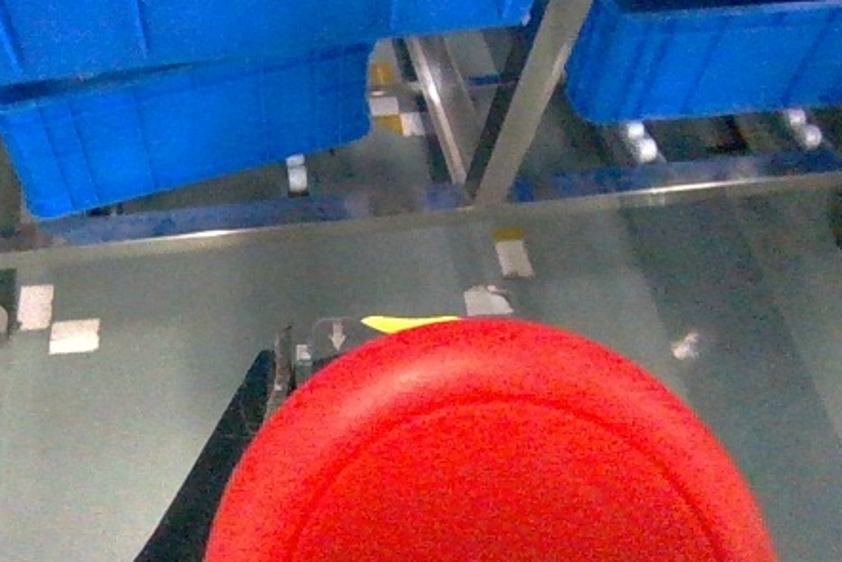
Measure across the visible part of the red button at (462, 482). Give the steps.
Actual size ≈ 4.2 cm
Endpoints: (229, 482), (745, 482)
Apparent size = 745 − 229 = 516 px
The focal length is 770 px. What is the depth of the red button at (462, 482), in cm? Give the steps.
Depth = focal length × actual size / apparent size = 770 × 4.2 / 516 = 6.3 cm
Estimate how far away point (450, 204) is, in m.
0.90
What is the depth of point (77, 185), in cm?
85.0
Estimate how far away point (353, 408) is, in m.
0.06
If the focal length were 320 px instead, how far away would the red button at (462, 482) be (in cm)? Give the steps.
Depth = focal length × actual size / apparent size = 320 × 4.2 / 516 = 2.6 cm
